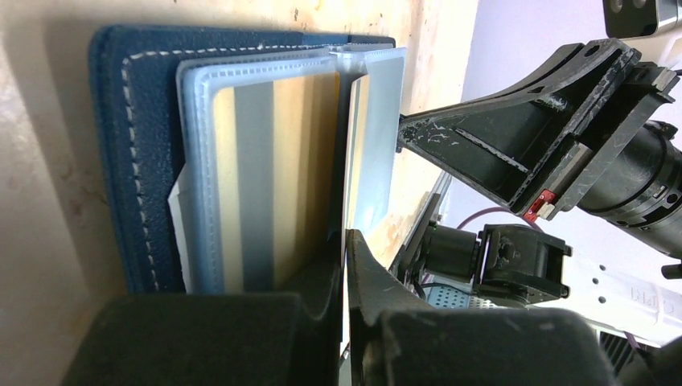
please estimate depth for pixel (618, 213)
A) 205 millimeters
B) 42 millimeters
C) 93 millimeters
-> A
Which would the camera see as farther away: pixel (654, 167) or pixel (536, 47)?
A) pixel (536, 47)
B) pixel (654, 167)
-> A
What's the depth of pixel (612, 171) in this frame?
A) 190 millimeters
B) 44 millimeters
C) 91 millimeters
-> A
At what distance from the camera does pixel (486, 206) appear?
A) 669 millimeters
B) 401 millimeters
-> A
